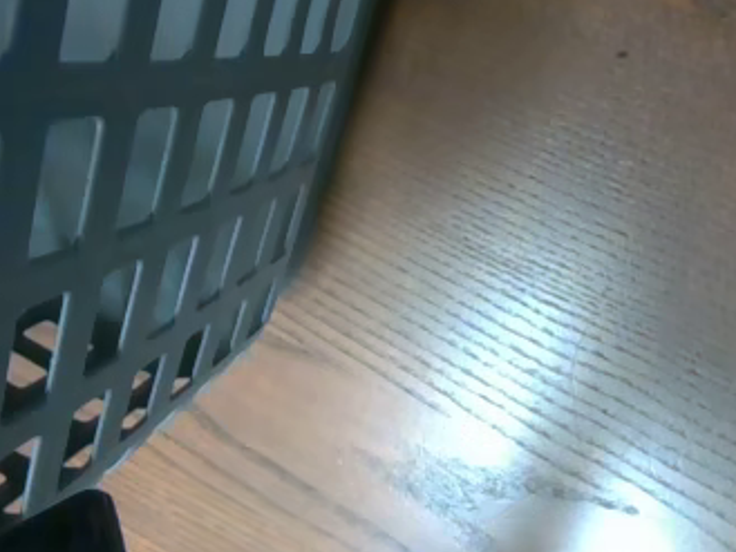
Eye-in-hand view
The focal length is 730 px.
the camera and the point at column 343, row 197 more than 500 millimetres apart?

no

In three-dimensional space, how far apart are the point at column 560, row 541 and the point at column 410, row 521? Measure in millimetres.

about 68 millimetres

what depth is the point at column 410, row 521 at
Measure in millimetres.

about 329 millimetres

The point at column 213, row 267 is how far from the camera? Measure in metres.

about 0.212 metres

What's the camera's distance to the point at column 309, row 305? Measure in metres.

about 0.321 metres

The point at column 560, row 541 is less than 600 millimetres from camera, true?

yes

